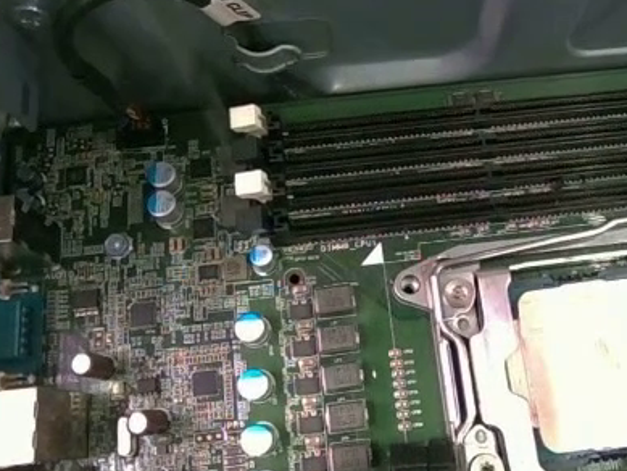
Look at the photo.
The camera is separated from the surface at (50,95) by 18 centimeters.
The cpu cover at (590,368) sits 16 centimeters from the camera.
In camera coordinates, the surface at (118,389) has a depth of 18 centimeters.
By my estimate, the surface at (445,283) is 18 centimeters from the camera.
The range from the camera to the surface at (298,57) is 19 centimeters.
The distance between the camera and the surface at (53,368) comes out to 18 centimeters.
